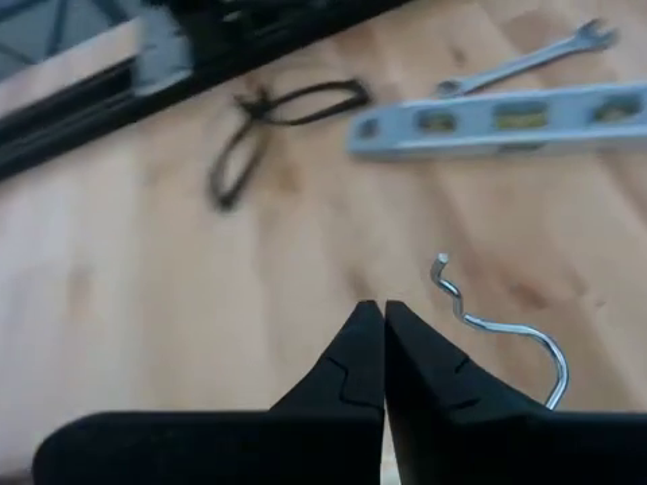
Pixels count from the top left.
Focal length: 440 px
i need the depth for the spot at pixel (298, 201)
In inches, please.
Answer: 12.3 in
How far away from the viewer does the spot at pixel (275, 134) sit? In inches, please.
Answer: 13.9 in
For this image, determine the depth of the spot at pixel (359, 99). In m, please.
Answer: 0.334 m
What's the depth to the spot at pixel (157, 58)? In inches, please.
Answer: 16.5 in
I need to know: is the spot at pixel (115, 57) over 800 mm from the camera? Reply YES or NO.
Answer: NO
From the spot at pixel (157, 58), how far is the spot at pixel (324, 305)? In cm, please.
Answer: 30.4 cm
